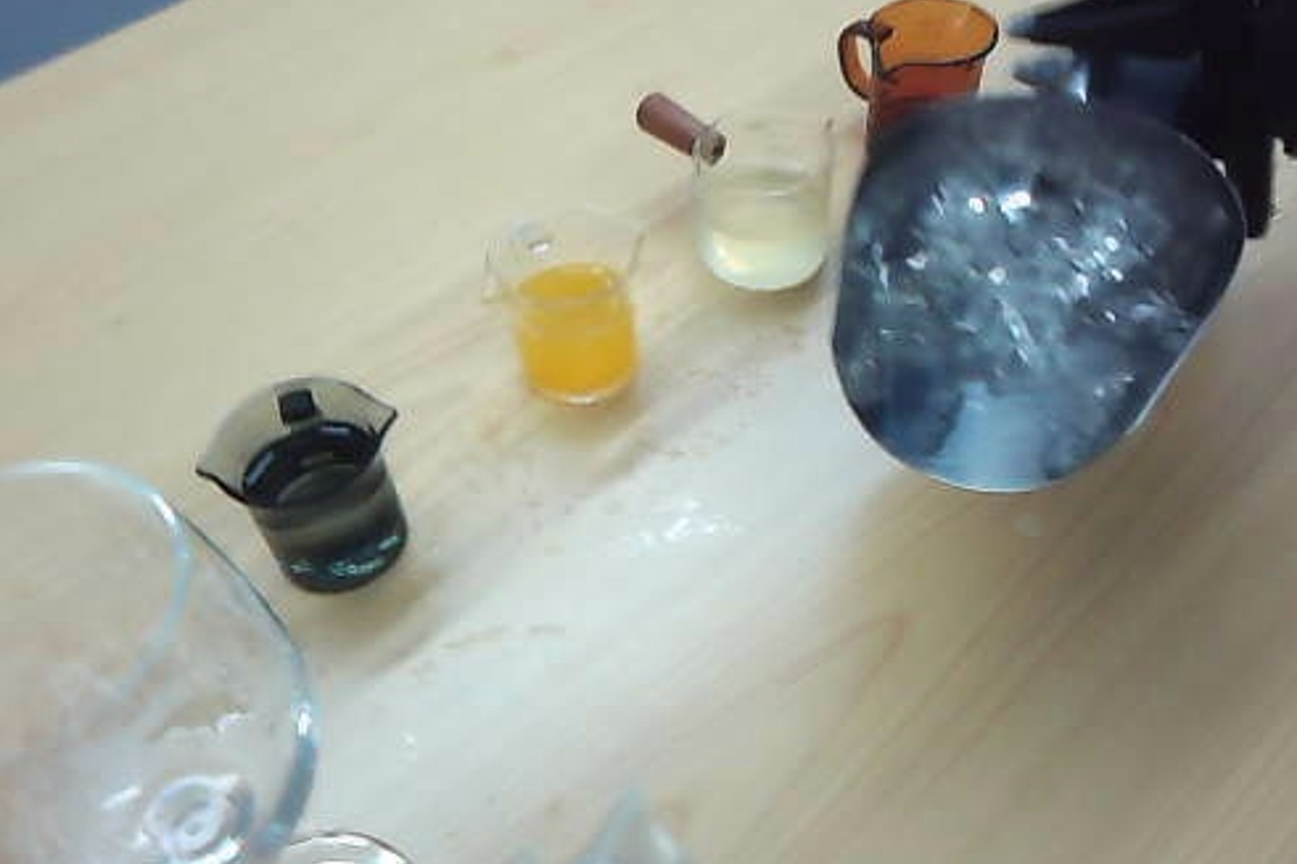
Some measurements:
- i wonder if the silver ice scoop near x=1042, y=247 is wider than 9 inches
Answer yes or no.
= no
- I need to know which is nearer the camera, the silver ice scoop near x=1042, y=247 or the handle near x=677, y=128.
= silver ice scoop
